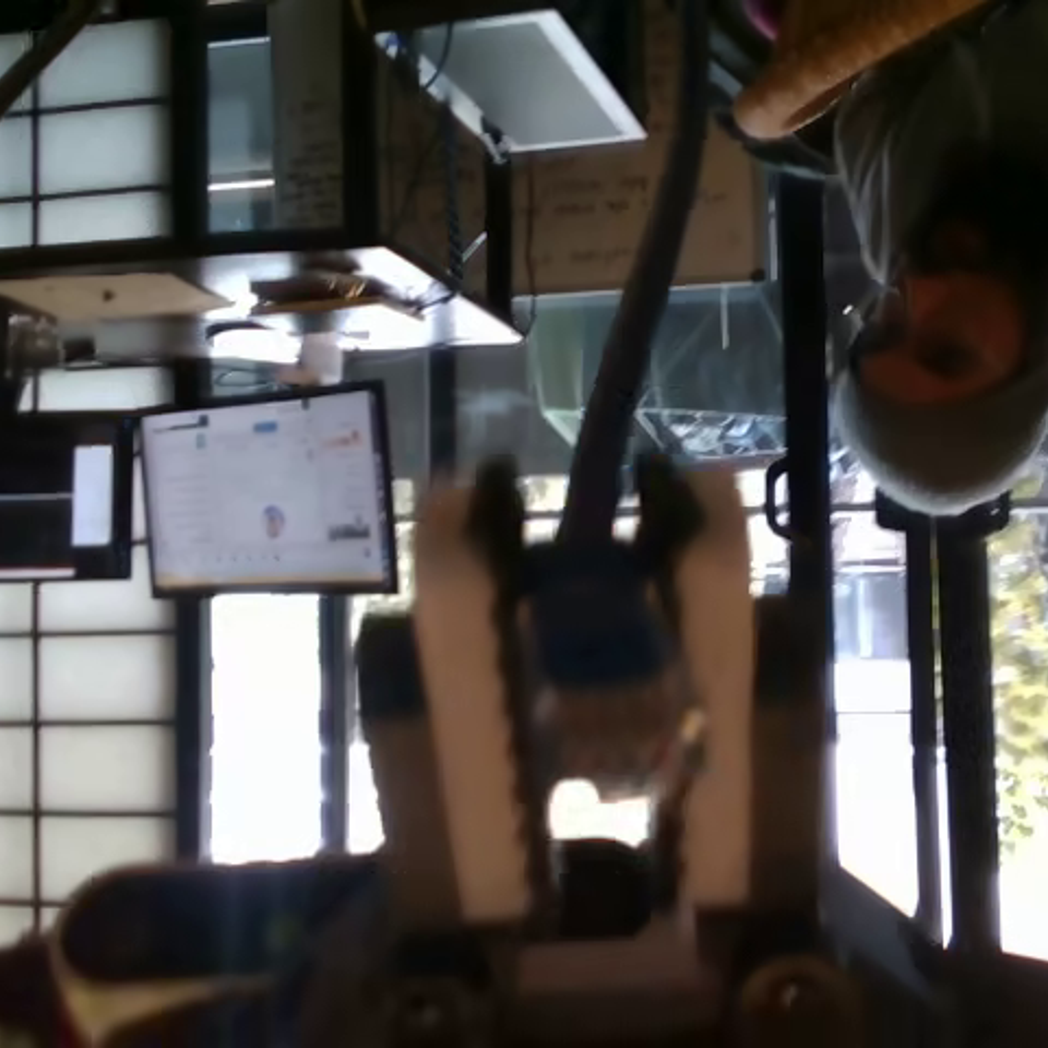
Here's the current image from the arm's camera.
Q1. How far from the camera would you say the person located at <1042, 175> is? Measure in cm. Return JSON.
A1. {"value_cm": 118.8}

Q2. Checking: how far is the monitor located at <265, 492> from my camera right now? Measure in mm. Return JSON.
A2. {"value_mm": 2116}

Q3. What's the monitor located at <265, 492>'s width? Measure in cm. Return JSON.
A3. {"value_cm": 31.4}

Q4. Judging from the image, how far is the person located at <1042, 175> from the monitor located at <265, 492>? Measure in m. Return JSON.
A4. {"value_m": 1.356}

